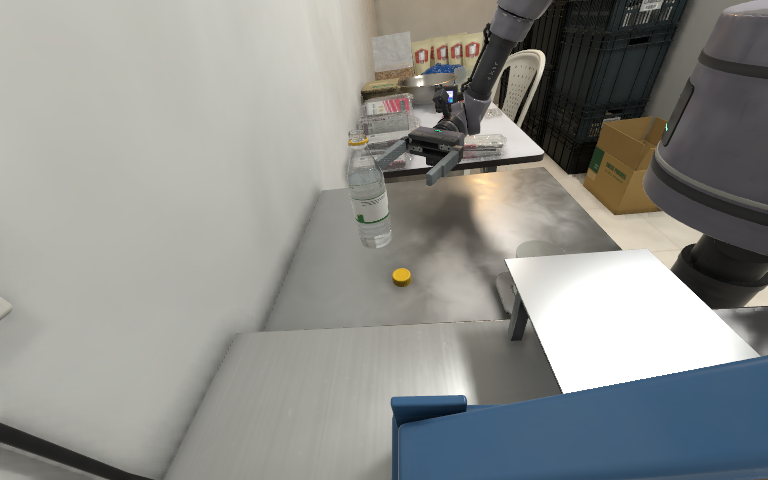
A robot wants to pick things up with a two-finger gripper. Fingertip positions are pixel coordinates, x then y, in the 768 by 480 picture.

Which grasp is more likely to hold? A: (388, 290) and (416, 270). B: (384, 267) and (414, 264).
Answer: A

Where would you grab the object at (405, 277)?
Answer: [[385, 281], [417, 277]]

